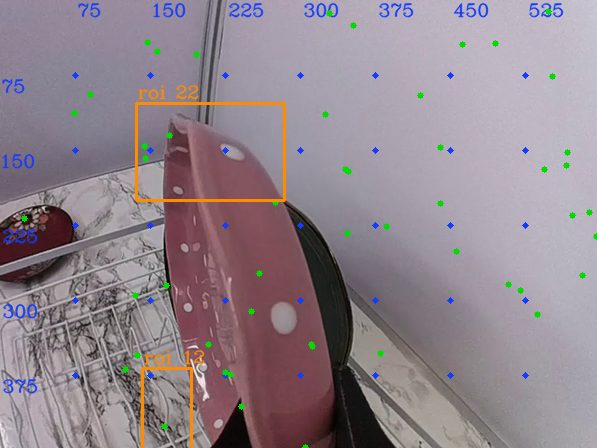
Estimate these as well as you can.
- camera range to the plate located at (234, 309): 60 mm
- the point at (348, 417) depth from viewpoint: 65 mm
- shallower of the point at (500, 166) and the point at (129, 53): the point at (500, 166)
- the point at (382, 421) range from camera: 300 mm
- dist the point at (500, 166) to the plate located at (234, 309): 289 mm
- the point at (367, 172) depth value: 386 mm
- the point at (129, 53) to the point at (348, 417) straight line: 648 mm
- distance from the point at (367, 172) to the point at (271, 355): 350 mm
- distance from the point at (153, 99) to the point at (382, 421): 677 mm
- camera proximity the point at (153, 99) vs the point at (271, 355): the point at (271, 355)
